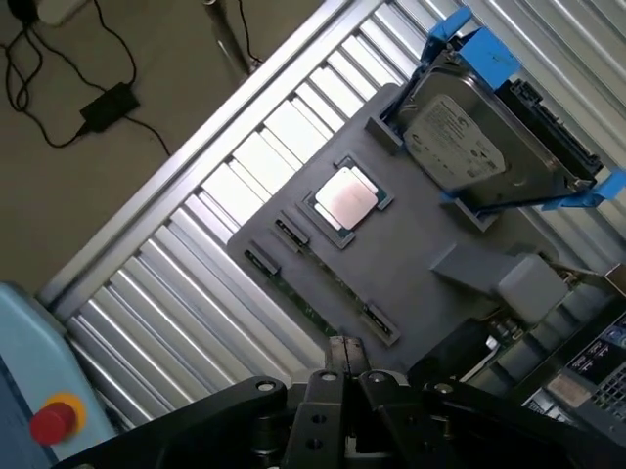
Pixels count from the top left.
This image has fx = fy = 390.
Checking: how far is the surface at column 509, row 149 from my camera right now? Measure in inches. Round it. 8 inches.
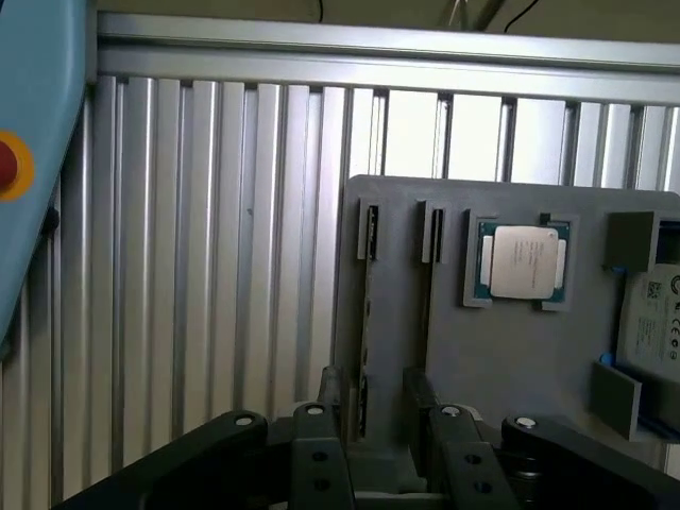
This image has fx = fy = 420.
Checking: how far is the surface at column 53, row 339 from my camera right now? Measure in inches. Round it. 11 inches.
